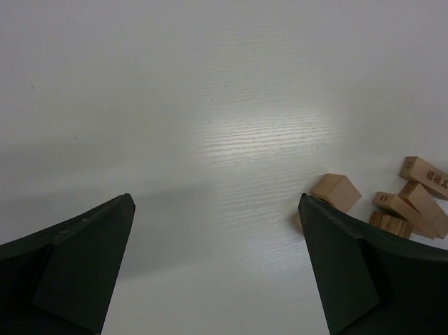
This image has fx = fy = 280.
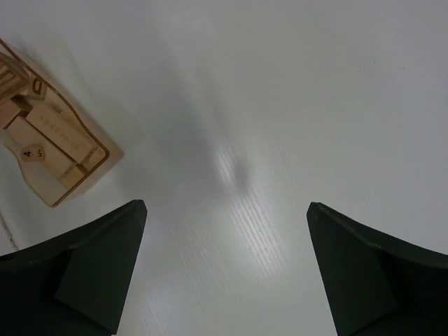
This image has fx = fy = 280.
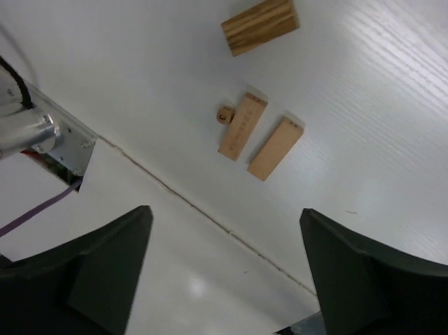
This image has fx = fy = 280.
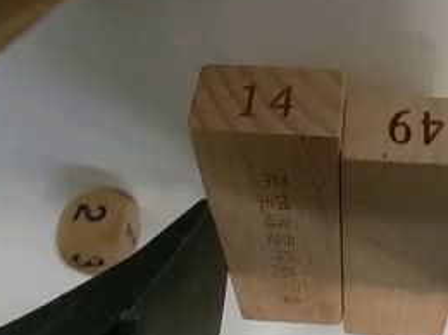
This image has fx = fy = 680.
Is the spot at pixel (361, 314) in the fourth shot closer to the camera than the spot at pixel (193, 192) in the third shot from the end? yes
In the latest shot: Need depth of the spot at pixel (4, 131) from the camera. 16.2 centimeters
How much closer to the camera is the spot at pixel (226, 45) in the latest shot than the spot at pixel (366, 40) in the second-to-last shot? 10.0 centimeters
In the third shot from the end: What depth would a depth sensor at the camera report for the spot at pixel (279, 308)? 35.1 centimeters
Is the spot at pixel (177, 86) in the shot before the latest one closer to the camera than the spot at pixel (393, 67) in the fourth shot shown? no
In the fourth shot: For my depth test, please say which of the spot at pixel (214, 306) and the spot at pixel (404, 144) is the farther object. the spot at pixel (214, 306)
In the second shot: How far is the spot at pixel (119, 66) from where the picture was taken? 32.4 centimeters
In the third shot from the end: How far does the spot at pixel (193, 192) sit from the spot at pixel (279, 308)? 18.6 centimeters
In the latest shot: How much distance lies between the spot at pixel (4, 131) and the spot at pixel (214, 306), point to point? 6.4 centimeters
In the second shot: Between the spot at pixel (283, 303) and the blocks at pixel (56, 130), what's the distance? 33.9 centimeters
